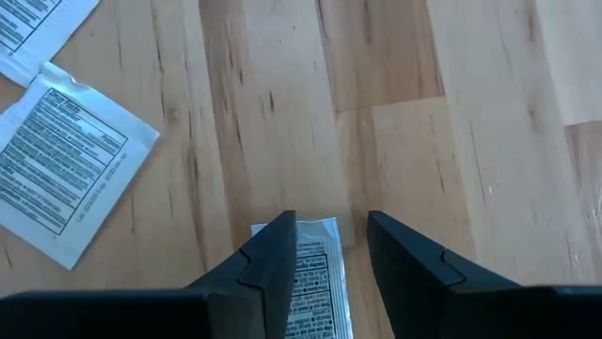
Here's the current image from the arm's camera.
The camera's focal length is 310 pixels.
(1) Align with the larger packet @ column 65, row 167: left or right?
Solution: left
(2) lateral/vertical alignment correction for the small packet @ column 317, row 274
Measure in centimetres. Use signs: + is left and down.
Solution: [+0.6, +1.8]
(3) Which way, up or down in its own camera frame, should the end effector shift to point directly at the larger packet @ column 65, row 167?
Solution: up
(4) Compute the depth of the small packet @ column 317, row 274 in camera coordinates. Measure in centimetres.
Solution: 11.0
(5) Tell me whether the jaws would still fall short of the larger packet @ column 65, row 167 once pushed 2 cm along their axis. True or false?
Solution: false
